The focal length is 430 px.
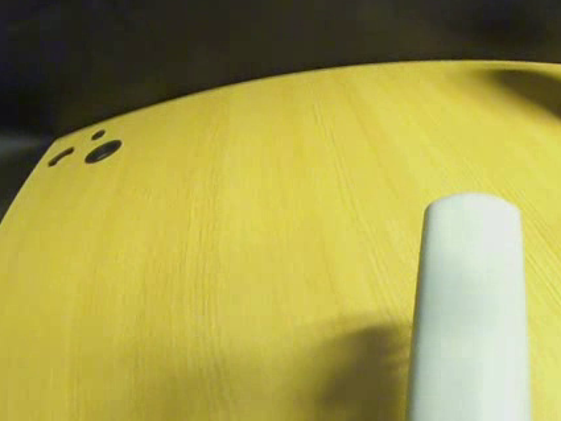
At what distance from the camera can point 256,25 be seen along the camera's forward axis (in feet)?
1.85

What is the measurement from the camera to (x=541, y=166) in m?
0.35

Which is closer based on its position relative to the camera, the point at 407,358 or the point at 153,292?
the point at 407,358

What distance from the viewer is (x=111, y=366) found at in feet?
0.86

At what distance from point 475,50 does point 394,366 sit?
23.65 inches

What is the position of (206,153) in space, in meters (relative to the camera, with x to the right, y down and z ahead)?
(-0.085, -0.072, 0.466)

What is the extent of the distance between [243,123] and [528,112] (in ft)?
1.12

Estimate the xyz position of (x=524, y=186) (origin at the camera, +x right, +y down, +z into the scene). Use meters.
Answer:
(0.207, -0.032, 0.325)

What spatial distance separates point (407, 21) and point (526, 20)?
0.626 feet

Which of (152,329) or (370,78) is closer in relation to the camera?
(152,329)

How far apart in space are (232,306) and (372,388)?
0.377ft

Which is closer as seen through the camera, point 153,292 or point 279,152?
point 153,292

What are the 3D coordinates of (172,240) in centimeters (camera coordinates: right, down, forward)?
(-9.3, 2.3, 35.3)

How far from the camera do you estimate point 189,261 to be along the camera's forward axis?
1.074 feet

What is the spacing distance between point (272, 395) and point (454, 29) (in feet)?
2.03

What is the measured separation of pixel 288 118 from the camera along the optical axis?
1.647 feet

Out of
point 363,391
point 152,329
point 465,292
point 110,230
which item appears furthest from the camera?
point 110,230

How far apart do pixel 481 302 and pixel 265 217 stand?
25.3 centimetres

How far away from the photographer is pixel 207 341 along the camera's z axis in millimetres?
261

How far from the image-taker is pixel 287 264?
0.30 meters

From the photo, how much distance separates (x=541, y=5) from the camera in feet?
1.68

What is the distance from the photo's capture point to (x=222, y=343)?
0.26m

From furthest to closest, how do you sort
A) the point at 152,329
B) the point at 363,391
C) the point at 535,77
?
1. the point at 535,77
2. the point at 152,329
3. the point at 363,391
